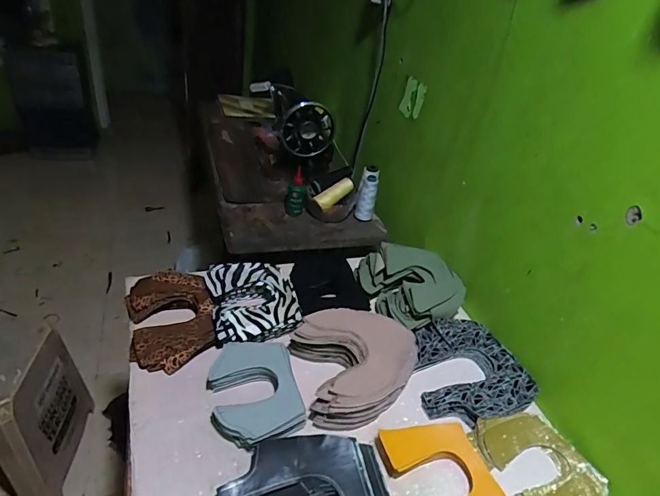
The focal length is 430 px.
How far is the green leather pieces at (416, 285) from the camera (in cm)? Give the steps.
Endpoints: (382, 242), (452, 317)
Real span: about 19.6 cm
Span in pixels = sqrt((452 - 382)^2 + (317 - 242)^2) = 103 px
Depth = focal length * real span / span in pixels = 430 * 19.6 / 103 = 81.8 cm
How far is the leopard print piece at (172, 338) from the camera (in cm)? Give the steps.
Endpoints: (170, 270), (170, 374)
Real span: about 17.1 cm
Span in pixels = 374 - 270 = 104 px
Depth = focal length * real span / span in pixels = 430 * 17.1 / 104 = 70.7 cm
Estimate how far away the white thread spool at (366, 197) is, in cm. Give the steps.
Endpoints: (371, 165), (362, 221)
Real span: about 14.1 cm
Span in pixels = sqrt((371 - 362)^2 + (221 - 165)^2) = 57 px
Depth = focal length * real span / span in pixels = 430 * 14.1 / 57 = 106.4 cm
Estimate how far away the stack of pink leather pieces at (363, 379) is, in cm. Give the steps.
Endpoints: (288, 349), (417, 349)
Real span: about 20.2 cm
Span in pixels = 417 - 288 = 129 px
Depth = focal length * real span / span in pixels = 430 * 20.2 / 129 = 67.3 cm
